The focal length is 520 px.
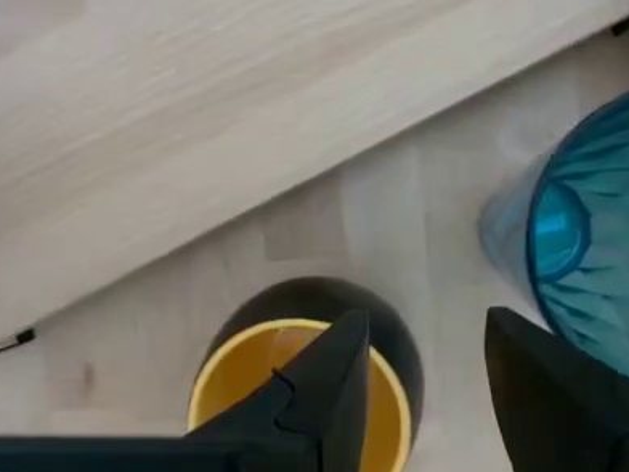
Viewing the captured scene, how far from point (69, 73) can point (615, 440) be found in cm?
28.9

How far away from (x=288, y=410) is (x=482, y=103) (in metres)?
0.27

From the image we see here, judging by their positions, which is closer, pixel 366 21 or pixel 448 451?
pixel 366 21

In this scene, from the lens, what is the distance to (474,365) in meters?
0.30

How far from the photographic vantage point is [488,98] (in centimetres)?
29.1

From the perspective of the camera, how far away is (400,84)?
253mm

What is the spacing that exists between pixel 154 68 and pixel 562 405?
25.4 centimetres

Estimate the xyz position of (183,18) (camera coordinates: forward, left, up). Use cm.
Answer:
(26.6, 6.4, 10.8)

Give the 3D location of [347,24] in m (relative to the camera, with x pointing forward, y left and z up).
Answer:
(0.256, -0.017, 0.104)

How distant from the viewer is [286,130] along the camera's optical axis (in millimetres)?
261

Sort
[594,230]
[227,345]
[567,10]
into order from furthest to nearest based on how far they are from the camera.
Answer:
[594,230] → [567,10] → [227,345]

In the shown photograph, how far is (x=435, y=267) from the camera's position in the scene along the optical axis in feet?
0.98

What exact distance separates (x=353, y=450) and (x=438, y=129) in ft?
0.79

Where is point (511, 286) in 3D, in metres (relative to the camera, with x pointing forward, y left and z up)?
(0.290, -0.114, -0.029)

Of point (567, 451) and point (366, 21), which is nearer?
point (567, 451)

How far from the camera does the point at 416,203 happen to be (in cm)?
29.8

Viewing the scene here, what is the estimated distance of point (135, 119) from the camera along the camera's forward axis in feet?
0.89

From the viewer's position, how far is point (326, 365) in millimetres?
76

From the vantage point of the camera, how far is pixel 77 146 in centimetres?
27.5

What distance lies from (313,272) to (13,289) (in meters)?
0.15

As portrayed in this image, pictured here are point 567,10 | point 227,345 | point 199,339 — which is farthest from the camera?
point 199,339

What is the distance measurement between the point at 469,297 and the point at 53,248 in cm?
22.5

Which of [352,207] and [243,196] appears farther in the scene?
[352,207]
